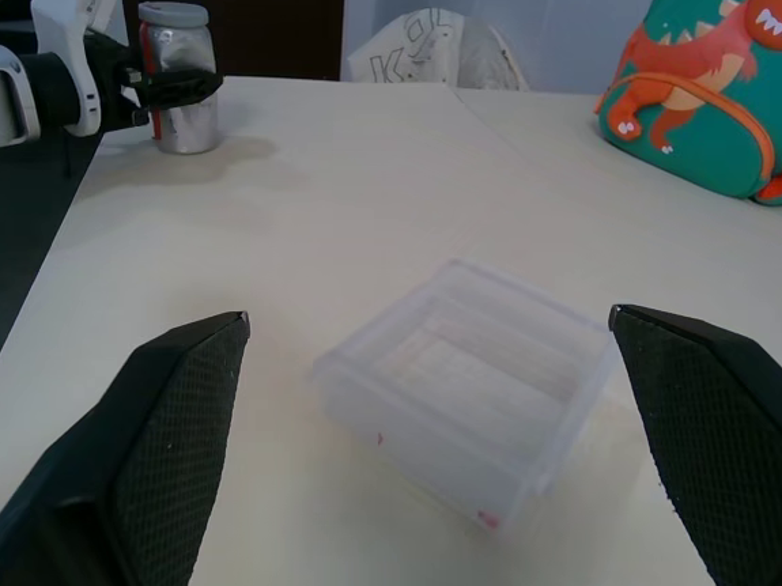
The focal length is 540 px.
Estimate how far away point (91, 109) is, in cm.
36.7
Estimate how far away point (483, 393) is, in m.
0.259
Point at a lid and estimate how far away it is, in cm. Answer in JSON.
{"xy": [172, 14], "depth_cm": 39.1}
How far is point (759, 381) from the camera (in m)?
0.069
